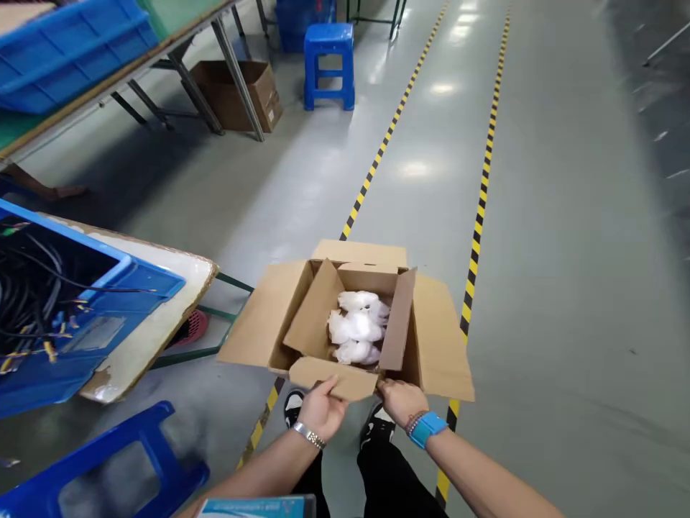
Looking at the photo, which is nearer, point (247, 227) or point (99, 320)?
point (99, 320)

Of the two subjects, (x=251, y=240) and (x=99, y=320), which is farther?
(x=251, y=240)

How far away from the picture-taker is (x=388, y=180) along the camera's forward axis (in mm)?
1424

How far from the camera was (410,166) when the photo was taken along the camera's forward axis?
1484 millimetres

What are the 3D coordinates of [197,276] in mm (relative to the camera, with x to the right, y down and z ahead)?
(-350, 56, 507)

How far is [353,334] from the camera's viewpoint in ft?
1.927

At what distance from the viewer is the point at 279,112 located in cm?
162.7

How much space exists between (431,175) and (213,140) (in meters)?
1.563

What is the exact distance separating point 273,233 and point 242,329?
0.807 metres

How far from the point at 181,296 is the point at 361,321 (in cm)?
45.6

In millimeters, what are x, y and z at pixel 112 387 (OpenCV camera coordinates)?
(-454, 334, 402)

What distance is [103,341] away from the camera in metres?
0.406

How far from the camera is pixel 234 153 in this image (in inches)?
60.44

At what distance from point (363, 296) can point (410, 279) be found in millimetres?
211

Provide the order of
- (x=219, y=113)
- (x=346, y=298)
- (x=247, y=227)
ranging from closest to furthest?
(x=346, y=298), (x=247, y=227), (x=219, y=113)

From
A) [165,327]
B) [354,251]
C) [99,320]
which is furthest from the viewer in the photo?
[354,251]

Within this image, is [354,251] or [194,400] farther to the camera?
[194,400]

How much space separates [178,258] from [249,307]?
25.7 cm

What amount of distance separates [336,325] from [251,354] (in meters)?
0.238

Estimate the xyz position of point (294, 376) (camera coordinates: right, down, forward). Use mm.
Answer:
(-98, 299, 425)

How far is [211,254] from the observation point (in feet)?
3.887

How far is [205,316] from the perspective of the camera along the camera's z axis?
41.75 inches

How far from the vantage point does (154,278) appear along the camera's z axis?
1.400 feet
